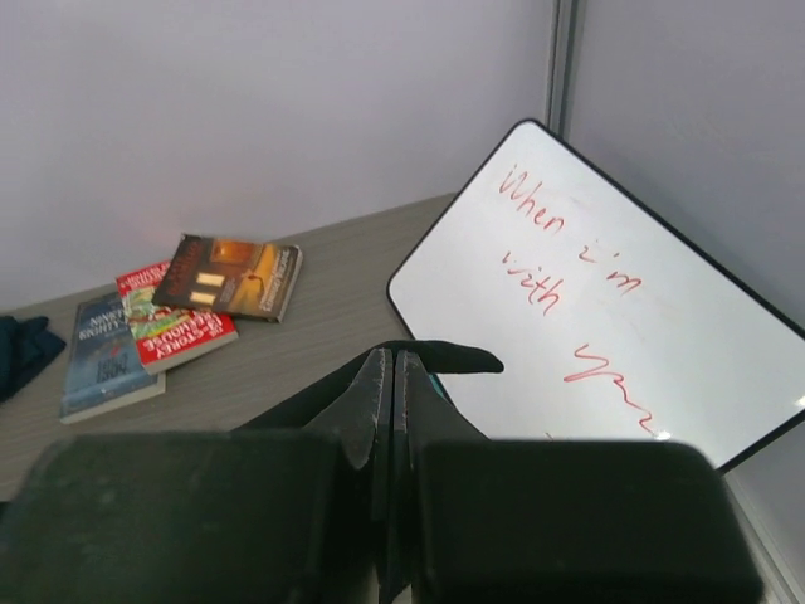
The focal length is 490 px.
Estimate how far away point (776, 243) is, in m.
0.40
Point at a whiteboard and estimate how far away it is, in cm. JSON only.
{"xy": [621, 334], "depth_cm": 45.6}
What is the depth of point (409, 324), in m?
0.65
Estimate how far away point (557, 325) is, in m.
0.50
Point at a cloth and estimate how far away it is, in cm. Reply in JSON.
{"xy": [29, 346], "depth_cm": 74.5}
